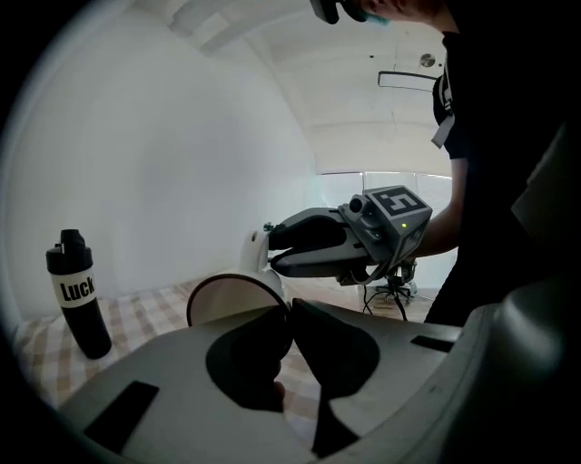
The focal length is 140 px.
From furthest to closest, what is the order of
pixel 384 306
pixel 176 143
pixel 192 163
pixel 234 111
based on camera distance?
1. pixel 384 306
2. pixel 234 111
3. pixel 192 163
4. pixel 176 143

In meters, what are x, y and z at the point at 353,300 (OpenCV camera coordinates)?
(0.213, 0.234, 0.411)

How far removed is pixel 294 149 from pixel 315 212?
5.298 feet

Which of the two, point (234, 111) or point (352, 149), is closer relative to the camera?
point (234, 111)

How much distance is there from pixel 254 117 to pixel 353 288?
47.12 inches

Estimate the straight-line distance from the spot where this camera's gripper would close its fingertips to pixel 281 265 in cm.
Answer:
3.8

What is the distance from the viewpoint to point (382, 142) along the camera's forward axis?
2157 millimetres

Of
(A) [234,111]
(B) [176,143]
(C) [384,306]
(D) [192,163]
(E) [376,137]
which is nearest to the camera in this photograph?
(B) [176,143]

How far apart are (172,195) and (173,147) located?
18.9 centimetres

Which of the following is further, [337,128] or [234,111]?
[337,128]

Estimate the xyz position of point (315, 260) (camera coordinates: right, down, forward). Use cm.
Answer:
(2.6, 3.0, 13.8)

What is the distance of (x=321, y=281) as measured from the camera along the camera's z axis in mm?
586

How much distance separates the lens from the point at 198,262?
528mm

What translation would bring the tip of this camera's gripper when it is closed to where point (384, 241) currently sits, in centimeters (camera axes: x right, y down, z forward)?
(9.9, -4.2, 2.9)

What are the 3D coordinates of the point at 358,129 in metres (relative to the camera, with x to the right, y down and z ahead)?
(1.360, -2.078, 2.211)

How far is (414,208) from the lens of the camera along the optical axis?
0.399 ft

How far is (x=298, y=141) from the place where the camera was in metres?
1.59

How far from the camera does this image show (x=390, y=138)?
206.5 cm

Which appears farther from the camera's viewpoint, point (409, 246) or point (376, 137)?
point (376, 137)

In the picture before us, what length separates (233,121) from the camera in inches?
24.75

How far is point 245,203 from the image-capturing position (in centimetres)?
80.3

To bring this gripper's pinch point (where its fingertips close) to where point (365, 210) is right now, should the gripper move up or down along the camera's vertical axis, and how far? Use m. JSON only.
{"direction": "up", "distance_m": 0.079}

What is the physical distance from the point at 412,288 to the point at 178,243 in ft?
10.32

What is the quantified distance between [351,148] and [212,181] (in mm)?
2823

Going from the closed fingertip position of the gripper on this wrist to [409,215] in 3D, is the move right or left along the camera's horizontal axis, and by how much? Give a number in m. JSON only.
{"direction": "right", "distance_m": 0.120}

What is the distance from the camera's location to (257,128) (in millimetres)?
830

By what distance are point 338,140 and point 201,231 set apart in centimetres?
297.1
